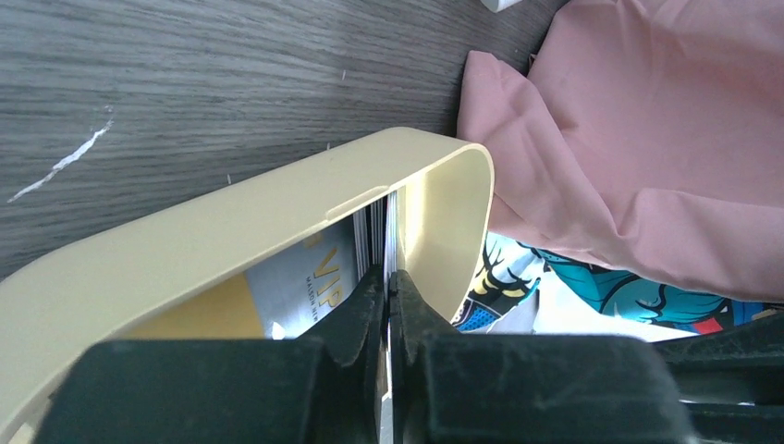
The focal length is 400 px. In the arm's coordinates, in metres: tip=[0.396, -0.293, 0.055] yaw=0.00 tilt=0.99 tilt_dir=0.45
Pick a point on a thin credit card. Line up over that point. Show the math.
Thin credit card: pixel (387, 231)
Where the gripper would land: (385, 272)
Gap right in the image ~ 0.003 m
Gap up in the image ~ 0.016 m
Image right, in the arm's axes = (cos(yaw), sin(yaw)) = (cos(0.00), sin(0.00)) = (1.000, 0.000)
Image up, in the arm's axes = (-sin(yaw), cos(yaw)) = (0.000, 1.000)
Move = gap right * image right + gap up * image up = 0.003 * (1.000, 0.000) + 0.016 * (0.000, 1.000) = (0.003, 0.016) m
Goal = tip + move = (0.396, -0.293) + (0.003, 0.016) = (0.399, -0.277) m
Distance to move = sqrt(0.003**2 + 0.016**2) = 0.016 m
Already lined up (within 0.02 m)? 0.016 < 0.02, so yes
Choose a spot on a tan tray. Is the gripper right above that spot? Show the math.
Tan tray: pixel (185, 231)
Where the gripper would land: (385, 272)
Gap right in the image ~ -0.060 m
Gap up in the image ~ 0.041 m
Image right, in the arm's axes = (cos(yaw), sin(yaw)) = (cos(0.00), sin(0.00)) = (1.000, 0.000)
Image up, in the arm's axes = (-sin(yaw), cos(yaw)) = (0.000, 1.000)
Move = gap right * image right + gap up * image up = -0.060 * (1.000, 0.000) + 0.041 * (0.000, 1.000) = (-0.060, 0.041) m
Goal = tip + move = (0.396, -0.293) + (-0.060, 0.041) = (0.336, -0.252) m
Distance to move = sqrt((-0.060)**2 + 0.041**2) = 0.073 m
Lined up (within 0.02 m)? 0.073 >= 0.02, so no
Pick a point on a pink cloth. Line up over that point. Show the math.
Pink cloth: pixel (648, 138)
Where the gripper would land: (385, 272)
Gap right in the image ~ 0.169 m
Gap up in the image ~ 0.022 m
Image right, in the arm's axes = (cos(yaw), sin(yaw)) = (cos(0.00), sin(0.00)) = (1.000, 0.000)
Image up, in the arm's axes = (-sin(yaw), cos(yaw)) = (0.000, 1.000)
Move = gap right * image right + gap up * image up = 0.169 * (1.000, 0.000) + 0.022 * (0.000, 1.000) = (0.169, 0.022) m
Goal = tip + move = (0.396, -0.293) + (0.169, 0.022) = (0.565, -0.271) m
Distance to move = sqrt(0.169**2 + 0.022**2) = 0.170 m
Already lined up (within 0.02 m)? 0.170 >= 0.02, so no
